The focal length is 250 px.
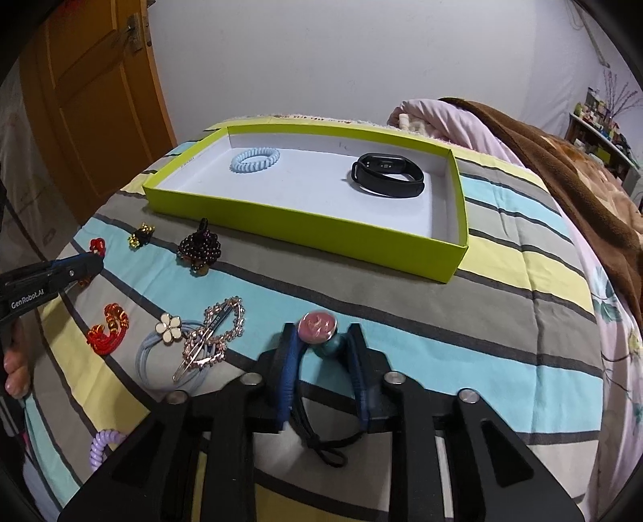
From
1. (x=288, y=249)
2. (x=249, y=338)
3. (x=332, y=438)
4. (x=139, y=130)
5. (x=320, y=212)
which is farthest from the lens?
(x=139, y=130)

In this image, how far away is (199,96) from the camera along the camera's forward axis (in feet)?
2.978

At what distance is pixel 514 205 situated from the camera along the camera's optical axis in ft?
0.642

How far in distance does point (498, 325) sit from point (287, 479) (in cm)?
14.6

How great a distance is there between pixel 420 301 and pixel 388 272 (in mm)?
28

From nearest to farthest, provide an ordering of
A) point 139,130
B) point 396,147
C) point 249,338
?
point 249,338
point 396,147
point 139,130

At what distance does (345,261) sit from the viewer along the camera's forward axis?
15.9 cm

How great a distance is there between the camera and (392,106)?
103.6 cm

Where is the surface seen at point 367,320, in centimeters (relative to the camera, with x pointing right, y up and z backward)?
(2.7, -2.8, -13.3)

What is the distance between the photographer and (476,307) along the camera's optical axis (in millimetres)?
131

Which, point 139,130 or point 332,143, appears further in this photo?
point 139,130

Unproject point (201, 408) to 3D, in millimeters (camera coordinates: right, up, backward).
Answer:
(-38, -45, -64)

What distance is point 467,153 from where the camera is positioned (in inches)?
10.56

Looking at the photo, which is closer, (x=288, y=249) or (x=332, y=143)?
(x=288, y=249)

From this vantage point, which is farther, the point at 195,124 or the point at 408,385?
the point at 195,124

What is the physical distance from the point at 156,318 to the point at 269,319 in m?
0.080

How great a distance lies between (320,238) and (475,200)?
6.62 inches

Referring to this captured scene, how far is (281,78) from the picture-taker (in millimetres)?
905

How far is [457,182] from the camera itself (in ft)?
0.550

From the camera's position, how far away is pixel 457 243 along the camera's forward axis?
14.0cm

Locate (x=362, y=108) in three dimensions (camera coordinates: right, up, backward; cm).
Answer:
(22.0, 81.9, -105.0)

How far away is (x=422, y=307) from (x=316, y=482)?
110mm

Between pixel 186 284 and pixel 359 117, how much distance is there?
1.266 metres
